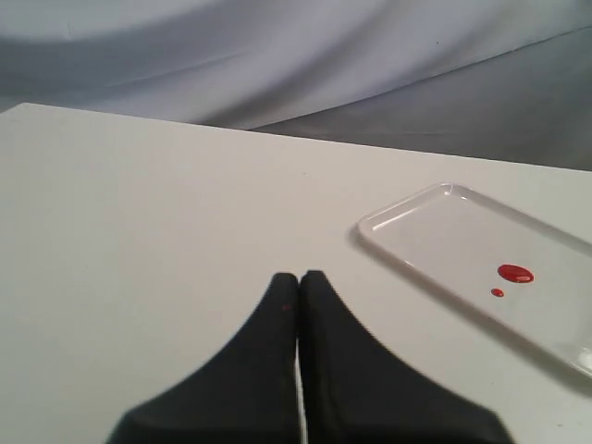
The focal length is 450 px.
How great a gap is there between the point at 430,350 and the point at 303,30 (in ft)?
2.786

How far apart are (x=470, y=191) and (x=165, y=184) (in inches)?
14.94

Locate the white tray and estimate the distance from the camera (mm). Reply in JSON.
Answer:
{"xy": [435, 236], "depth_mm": 494}

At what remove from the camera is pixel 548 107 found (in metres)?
1.135

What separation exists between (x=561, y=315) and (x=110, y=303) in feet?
1.259

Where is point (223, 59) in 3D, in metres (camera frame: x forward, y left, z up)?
(1.040, 0.161, 0.323)

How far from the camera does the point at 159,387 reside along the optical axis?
0.313m

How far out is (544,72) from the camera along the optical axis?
1096 mm

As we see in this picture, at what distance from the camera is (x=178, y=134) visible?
0.690 meters

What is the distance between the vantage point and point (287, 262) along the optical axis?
0.437 m

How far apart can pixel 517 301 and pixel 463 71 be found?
0.832 m

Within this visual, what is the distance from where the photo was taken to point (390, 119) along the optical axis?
46.56 inches

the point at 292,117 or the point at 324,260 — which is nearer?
the point at 324,260

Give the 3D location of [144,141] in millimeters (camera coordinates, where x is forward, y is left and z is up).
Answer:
(662, 217, 88)

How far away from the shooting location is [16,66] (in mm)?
989

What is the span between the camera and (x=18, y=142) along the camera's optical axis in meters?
0.629

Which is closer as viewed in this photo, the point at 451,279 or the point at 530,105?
the point at 451,279
